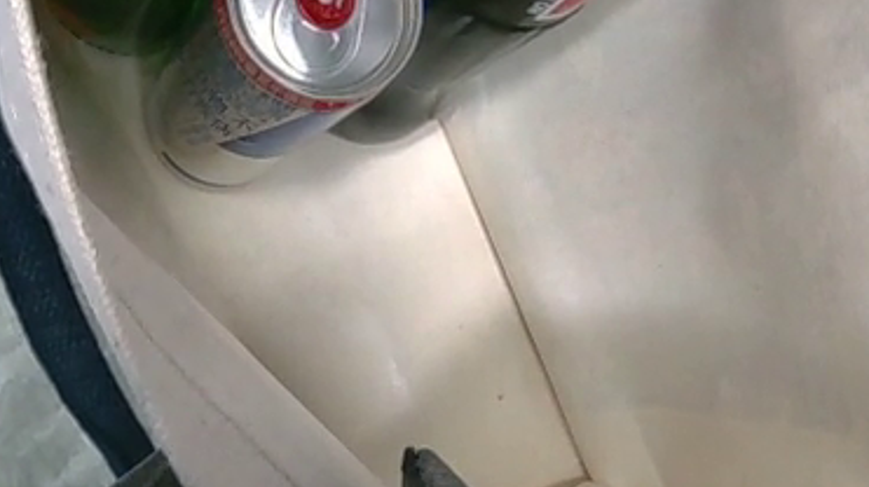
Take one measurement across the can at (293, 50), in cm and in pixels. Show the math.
Physical span ≈ 4.6 cm
Endpoints: (207, 7), (377, 92)
Span in pixels = √((377 - 207)² + (92 - 7)²) = 190 px
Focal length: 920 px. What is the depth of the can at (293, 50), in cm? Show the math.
Depth = focal length × physical span / span in pixels = 920 × 4.6 / 190 = 22.3 cm
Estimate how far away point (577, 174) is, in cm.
33.2
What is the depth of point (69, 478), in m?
0.33
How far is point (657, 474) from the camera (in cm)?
34.9
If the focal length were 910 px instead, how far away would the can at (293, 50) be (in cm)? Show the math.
Depth = focal length × physical span / span in pixels = 910 × 4.6 / 190 = 22.0 cm
